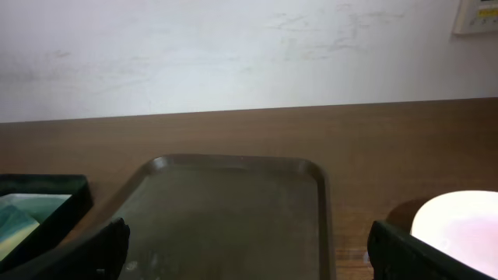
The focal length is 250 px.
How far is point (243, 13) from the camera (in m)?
0.533
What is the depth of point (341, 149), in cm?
44.1
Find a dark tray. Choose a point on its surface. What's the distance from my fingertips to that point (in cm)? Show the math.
Where the fingertips would meet: pixel (246, 231), depth ≈ 9.5 cm
Dark tray: pixel (226, 214), depth ≈ 33.3 cm
Forward = object depth - fingertip depth = 33.3 - 9.5 = 23.8 cm
Right of the fingertips ≈ -2.7 cm
Down from the fingertips ≈ 6.5 cm
Distance = √(forward² + right² + down²) = √(23.8² + (-2.7)² + 6.5²) = 24.8 cm
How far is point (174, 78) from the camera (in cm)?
61.8
